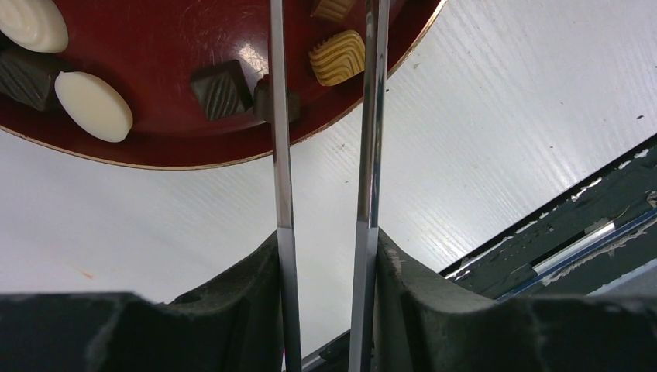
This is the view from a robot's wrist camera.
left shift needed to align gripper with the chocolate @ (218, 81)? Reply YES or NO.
YES
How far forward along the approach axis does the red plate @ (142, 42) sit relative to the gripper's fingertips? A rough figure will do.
Roughly 9 centimetres ahead of the tips.
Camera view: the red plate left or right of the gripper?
Left.
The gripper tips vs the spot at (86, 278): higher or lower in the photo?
In the photo, the gripper tips appear higher than the spot at (86, 278).
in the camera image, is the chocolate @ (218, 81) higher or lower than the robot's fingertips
In the camera image, the chocolate @ (218, 81) appears higher than the robot's fingertips.
